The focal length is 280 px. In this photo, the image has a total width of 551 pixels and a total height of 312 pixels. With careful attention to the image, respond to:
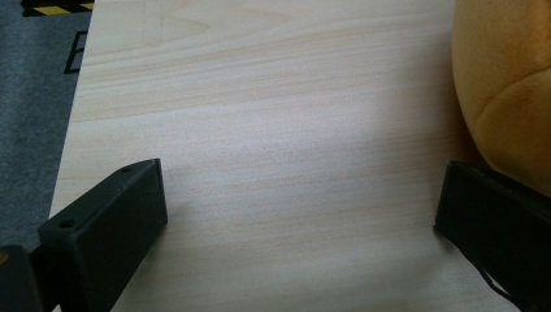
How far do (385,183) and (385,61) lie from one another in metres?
0.061

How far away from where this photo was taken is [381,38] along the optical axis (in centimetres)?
13.7

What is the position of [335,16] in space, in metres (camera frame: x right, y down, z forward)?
(0.031, -0.072, 0.145)

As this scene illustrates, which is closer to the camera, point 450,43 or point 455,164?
point 455,164

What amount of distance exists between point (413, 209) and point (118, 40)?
15.5 cm

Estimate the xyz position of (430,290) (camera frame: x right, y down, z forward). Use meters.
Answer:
(0.050, 0.043, 0.089)

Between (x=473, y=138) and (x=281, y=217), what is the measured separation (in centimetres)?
6.3

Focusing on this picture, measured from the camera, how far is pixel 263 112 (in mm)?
120

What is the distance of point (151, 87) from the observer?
0.417 ft

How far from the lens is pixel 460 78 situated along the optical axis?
83mm

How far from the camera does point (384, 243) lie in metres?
0.096

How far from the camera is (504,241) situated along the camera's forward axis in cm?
6.4

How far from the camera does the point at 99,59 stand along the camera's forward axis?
0.135 meters

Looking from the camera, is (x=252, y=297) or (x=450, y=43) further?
(x=450, y=43)

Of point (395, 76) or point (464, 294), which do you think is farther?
point (395, 76)

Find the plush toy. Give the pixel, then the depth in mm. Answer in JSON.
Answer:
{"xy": [507, 91], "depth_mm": 63}

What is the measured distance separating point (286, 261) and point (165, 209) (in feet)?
0.149

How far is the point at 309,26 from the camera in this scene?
142mm
